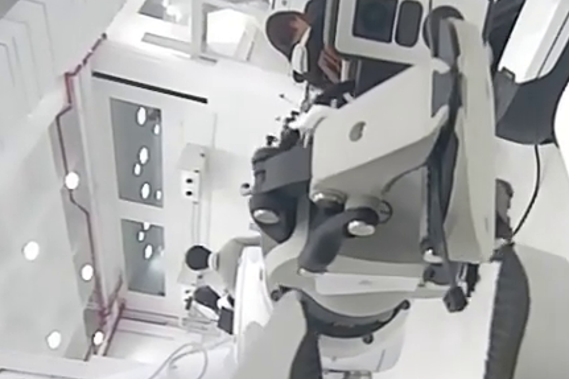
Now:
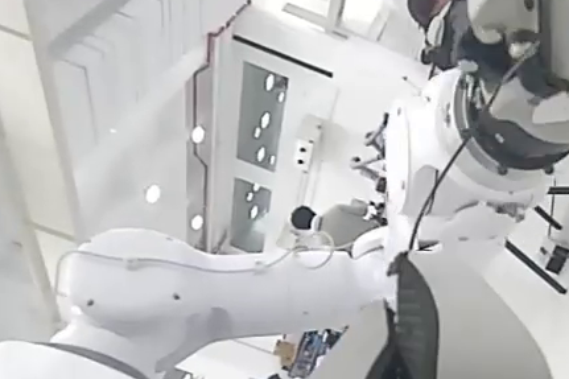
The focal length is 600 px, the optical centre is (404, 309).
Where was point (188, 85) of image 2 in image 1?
[51, 130]
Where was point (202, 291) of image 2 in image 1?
out of view
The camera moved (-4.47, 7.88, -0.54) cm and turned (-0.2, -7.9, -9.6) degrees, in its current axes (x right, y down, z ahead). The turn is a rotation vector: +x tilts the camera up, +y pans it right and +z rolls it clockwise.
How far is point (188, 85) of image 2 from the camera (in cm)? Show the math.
Same point in image 1: (51, 130)
Lens distortion: too large to triangulate
Depth by eye: about 571.8 cm
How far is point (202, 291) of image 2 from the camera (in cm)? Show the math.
Same point in image 1: out of view, so can't triangulate
Depth by eye: about 57.0 cm
